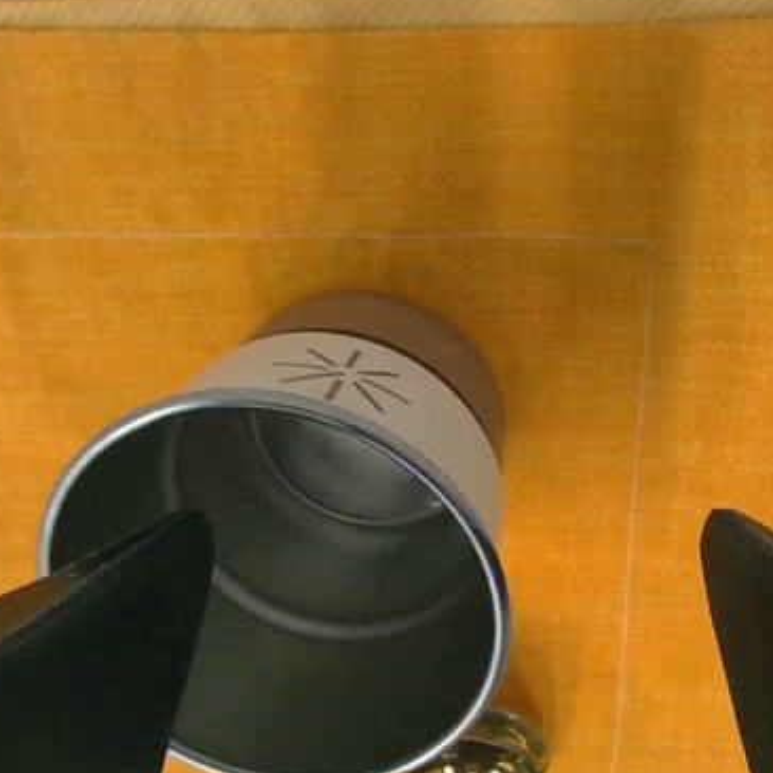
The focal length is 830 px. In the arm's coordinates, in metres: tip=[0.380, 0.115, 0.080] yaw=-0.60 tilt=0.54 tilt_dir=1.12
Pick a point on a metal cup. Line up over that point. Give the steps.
Metal cup: at (398, 491)
Spot straight below the gripper: (478, 417)
Gap right in the picture ≈ -0.020 m
Gap up in the picture ≈ -0.021 m
Picture right, in the arm's axes = (cos(yaw), sin(yaw)) = (cos(-0.60), sin(-0.60)) = (0.825, -0.565)
Picture up, in the arm's axes = (-sin(yaw), cos(yaw)) = (0.565, 0.825)
Move = gap right × picture right + gap up × picture up = -0.020 × (0.825, -0.565) + (-0.021) × (0.565, 0.825) = (-0.028, -0.006) m
New position = tip + move = (0.380, 0.115) + (-0.028, -0.006) = (0.352, 0.109) m
Length of the move = √((-0.028)² + (-0.006)²) = 0.029 m
Lined up before the move (within 0.02 m)? 0.029 ≥ 0.02, so no
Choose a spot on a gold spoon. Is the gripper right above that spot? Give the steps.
Gold spoon: at (497, 761)
Spot straight below the gripper: (478, 417)
Gap right in the picture ≈ 0.008 m
Gap up in the picture ≈ -0.094 m
Picture right, in the arm's axes = (cos(yaw), sin(yaw)) = (cos(-0.60), sin(-0.60)) = (0.825, -0.565)
Picture up, in the arm's axes = (-sin(yaw), cos(yaw)) = (0.565, 0.825)
Move = gap right × picture right + gap up × picture up = 0.008 × (0.825, -0.565) + (-0.094) × (0.565, 0.825) = (-0.047, -0.082) m
New position = tip + move = (0.380, 0.115) + (-0.047, -0.082) = (0.333, 0.033) m
Length of the move = √((-0.047)² + (-0.082)²) = 0.095 m
Lined up (within 0.02 m)? 0.095 ≥ 0.02, so no
